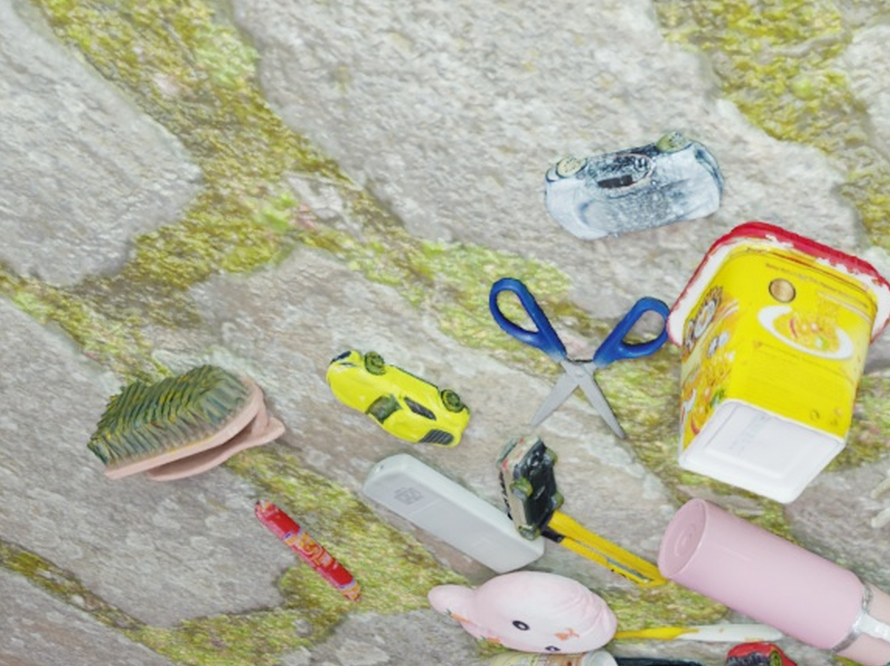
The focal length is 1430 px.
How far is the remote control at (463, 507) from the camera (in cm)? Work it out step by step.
Edge pixels: (374, 466), (536, 560)
True size parallel to the image plane: about 14.7 cm
Apparent size = sqrt((536 - 374)^2 + (560 - 466)^2) = 187 px
Depth = focal length * true size / apparent size = 1430 * 14.7 / 187 = 112.4 cm
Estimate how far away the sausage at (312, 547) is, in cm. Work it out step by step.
Edge pixels: (256, 502), (360, 595)
True size parallel to the image plane: about 11.8 cm
Apparent size = sqrt((360 - 256)^2 + (595 - 502)^2) = 140 px
Depth = focal length * true size / apparent size = 1430 * 11.8 / 140 = 120.5 cm
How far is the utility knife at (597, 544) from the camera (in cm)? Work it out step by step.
Edge pixels: (548, 522), (665, 582)
True size parallel to the image plane: about 10.4 cm
Apparent size = sqrt((665 - 548)^2 + (582 - 522)^2) = 131 px
Depth = focal length * true size / apparent size = 1430 * 10.4 / 131 = 113.5 cm
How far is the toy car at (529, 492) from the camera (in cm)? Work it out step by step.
Edge pixels: (523, 435), (536, 538)
True size parallel to the image plane: about 7.6 cm
Apparent size = sqrt((536 - 523)^2 + (538 - 435)^2) = 104 px
Depth = focal length * true size / apparent size = 1430 * 7.6 / 104 = 104.5 cm
